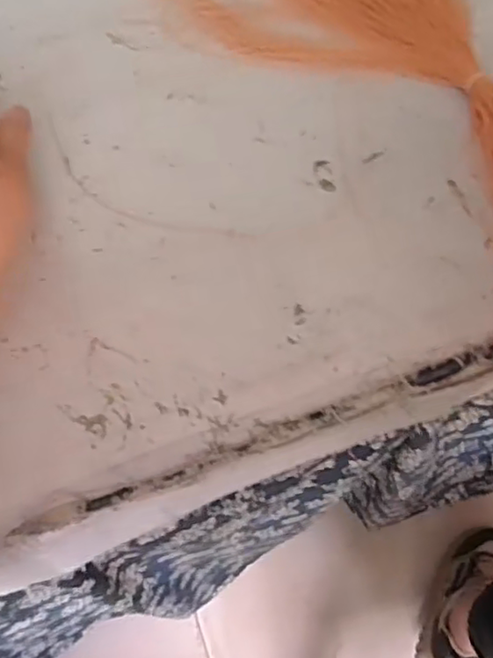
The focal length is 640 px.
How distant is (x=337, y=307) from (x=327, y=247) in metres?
0.042

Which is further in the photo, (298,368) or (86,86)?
(86,86)

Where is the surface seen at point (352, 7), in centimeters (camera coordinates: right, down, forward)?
(7.7, -22.5, 45.2)

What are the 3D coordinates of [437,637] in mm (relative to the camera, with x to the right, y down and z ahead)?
(284, 457, 898)

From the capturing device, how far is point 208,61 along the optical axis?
45.4cm

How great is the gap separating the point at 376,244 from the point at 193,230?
0.366 feet

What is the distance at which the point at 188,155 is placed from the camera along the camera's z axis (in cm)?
42.3

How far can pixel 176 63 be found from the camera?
0.456 m

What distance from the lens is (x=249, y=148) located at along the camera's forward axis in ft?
1.377

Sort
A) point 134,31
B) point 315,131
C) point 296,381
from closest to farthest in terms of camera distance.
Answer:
point 296,381 < point 315,131 < point 134,31

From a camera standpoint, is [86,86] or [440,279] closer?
[440,279]

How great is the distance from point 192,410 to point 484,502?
0.902m

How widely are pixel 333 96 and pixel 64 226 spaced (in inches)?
7.63

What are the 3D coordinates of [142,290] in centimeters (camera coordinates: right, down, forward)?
(-5.9, -2.2, 38.0)

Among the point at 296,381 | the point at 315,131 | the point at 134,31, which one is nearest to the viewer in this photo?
the point at 296,381

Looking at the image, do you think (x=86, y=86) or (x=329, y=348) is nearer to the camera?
(x=329, y=348)

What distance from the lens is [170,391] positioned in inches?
13.83

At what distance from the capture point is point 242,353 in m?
0.358

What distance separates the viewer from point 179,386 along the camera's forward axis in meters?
0.352

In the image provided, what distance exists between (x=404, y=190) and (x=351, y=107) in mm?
70

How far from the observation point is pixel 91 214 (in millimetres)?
405

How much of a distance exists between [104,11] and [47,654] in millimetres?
851

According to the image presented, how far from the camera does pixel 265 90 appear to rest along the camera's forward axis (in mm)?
437
